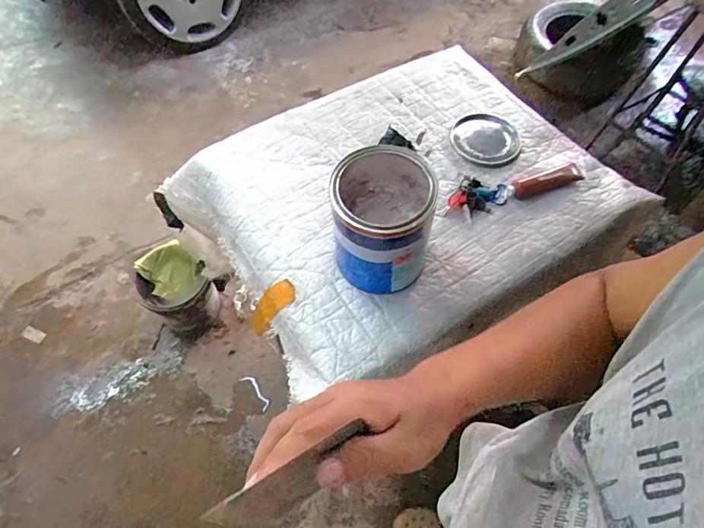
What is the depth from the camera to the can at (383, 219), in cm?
79.2
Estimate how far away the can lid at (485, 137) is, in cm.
102.9
